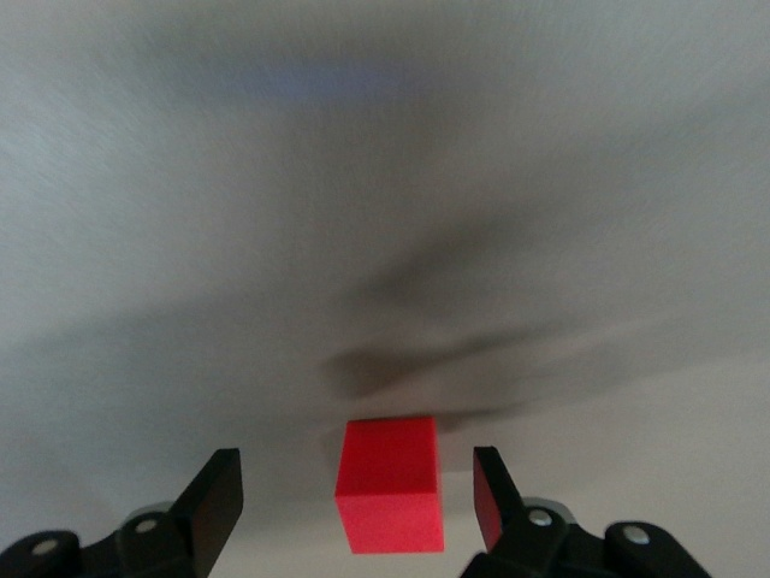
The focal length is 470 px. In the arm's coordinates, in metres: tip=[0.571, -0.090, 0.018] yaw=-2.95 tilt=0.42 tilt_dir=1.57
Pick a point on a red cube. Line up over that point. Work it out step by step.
Red cube: pixel (389, 482)
Spot straight below the gripper: (365, 407)
Error right in the image ≈ 0.011 m
Error up in the image ≈ -0.008 m
Image right, in the arm's axes = (cos(yaw), sin(yaw)) = (cos(-2.95), sin(-2.95)) = (-0.982, -0.190)
Image up, in the arm's axes = (-sin(yaw), cos(yaw)) = (0.190, -0.982)
Move = error right × image right + error up × image up = 0.011 × (-0.982, -0.190) + (-0.008) × (0.190, -0.982) = (-0.012, 0.006) m
Goal = tip + move = (0.571, -0.090) + (-0.012, 0.006) = (0.559, -0.084) m
Length of the move = √((-0.012)² + 0.006²) = 0.013 m
Lined up already (within 0.02 m)? 0.013 < 0.02, so yes
